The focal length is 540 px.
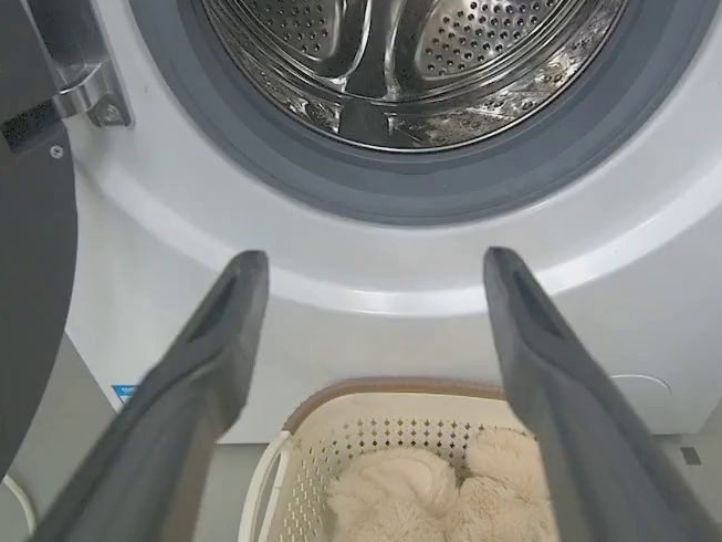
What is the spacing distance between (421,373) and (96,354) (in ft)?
0.957

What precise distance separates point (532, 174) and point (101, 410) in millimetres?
572

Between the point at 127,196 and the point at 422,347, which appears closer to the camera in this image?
the point at 127,196

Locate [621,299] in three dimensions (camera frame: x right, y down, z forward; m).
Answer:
(0.208, 0.023, 0.422)

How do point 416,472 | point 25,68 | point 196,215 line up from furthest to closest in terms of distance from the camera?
point 416,472, point 196,215, point 25,68

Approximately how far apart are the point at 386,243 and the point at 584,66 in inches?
7.84

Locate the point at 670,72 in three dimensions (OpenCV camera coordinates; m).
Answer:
(0.192, -0.123, 0.313)

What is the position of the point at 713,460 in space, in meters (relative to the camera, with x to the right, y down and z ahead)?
(0.385, 0.209, 0.575)

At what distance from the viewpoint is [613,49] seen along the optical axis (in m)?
0.348

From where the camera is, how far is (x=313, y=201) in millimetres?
396

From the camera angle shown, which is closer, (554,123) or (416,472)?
(554,123)

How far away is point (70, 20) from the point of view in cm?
30.7

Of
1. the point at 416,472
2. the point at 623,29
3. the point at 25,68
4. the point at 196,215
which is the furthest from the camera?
the point at 416,472

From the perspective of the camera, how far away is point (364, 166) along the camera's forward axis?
0.435m

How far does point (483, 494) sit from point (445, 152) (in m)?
0.295

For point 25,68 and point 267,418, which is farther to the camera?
point 267,418

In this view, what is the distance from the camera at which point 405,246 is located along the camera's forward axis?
42.1cm

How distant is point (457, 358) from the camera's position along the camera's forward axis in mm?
482

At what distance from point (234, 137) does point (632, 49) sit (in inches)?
10.57

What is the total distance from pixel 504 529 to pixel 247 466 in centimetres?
29.8

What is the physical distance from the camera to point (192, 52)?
0.323m

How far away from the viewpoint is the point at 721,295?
416 millimetres

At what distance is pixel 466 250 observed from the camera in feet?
1.380
